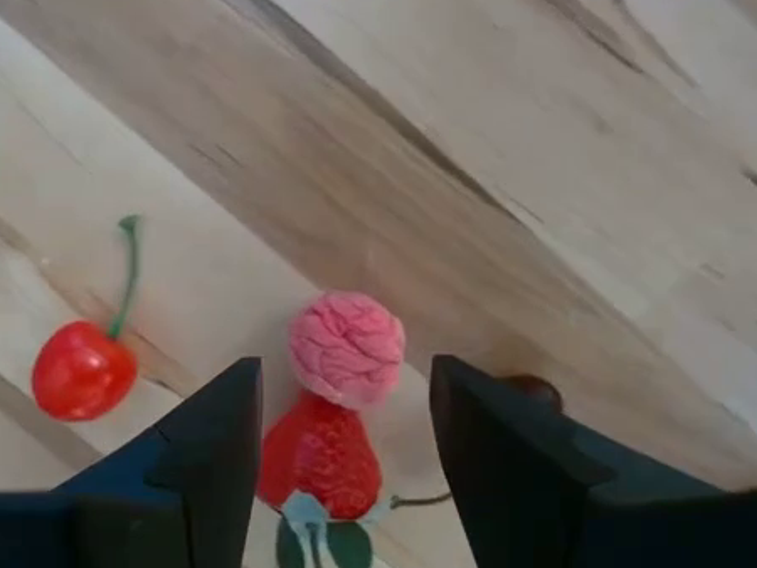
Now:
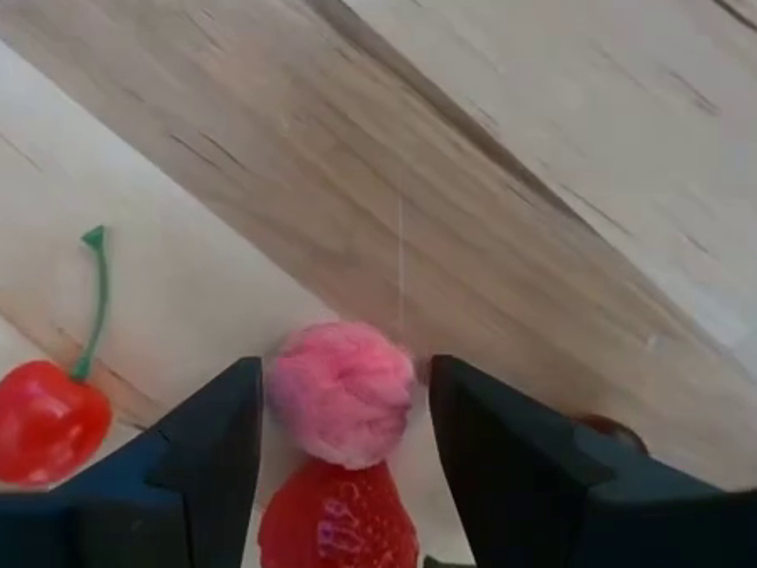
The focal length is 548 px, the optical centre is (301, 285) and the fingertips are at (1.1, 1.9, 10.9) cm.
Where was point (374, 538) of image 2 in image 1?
[345, 465]
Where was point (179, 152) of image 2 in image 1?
[196, 157]
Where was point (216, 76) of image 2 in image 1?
[224, 99]
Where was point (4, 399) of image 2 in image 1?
[53, 350]
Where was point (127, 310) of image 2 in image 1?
[152, 283]
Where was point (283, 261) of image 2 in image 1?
[277, 245]
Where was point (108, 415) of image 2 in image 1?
[135, 368]
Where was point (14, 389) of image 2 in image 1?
[61, 343]
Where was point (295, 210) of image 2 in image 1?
[287, 206]
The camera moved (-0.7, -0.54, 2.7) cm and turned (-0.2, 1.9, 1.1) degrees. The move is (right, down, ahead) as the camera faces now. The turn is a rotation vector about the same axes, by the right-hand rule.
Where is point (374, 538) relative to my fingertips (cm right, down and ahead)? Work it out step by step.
In image 1: (345, 465)
Lens distortion: small
With the camera's turn undone = (345, 465) rotated by (0.2, -1.9, -1.1) degrees = (330, 462)
Shift in y = 462 − 538 = -76 px
Pixels from centre = 462 − 285 = 177 px
Depth = (focal length × move down − pixels from centre × move ahead) / shift = (548 × (-0.54) − 177 × 2.7) / (-76) = (-295.92 − 477.9) / (-76) = -773.82 / (-76) = 10.2 cm
Right of the camera = (x − centre x) × depth / focal length = (374 − 301) × 10.2 / 548 = 1.4 cm
Down from the camera = (y − centre y) × depth / focal length = (538 − 285) × 10.2 / 548 = 4.7 cm
From the fingertips = (right, down, depth) − fingertips = (1.4, 4.7, 10.2) − (1.1, 1.9, 10.9) = (0.3, 2.8, -0.7) cm
Would the fingertips close on that exact spot? no
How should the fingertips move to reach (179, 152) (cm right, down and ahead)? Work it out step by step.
In image 1: (196, 157)
Lens distortion: small
With the camera's turn undone = (196, 157) rotated by (0.2, -1.9, -1.1) degrees = (174, 156)
Shift in x = 174 − 179 = -5 px, too small to triangulate
Depth ≈ 10.3 cm
Right of the camera = (x − centre x) × depth / focal length = (179 − 301) × 10.3 / 548 = -2.3 cm
Down from the camera = (y − centre y) × depth / focal length = (152 − 285) × 10.3 / 548 = -2.5 cm
From the fingertips = (right, down, depth) − fingertips = (-2.3, -2.5, 10.3) − (1.1, 1.9, 10.9) = (-3.4, -4.4, -0.6) cm
Would the fingertips close on that exact spot? no
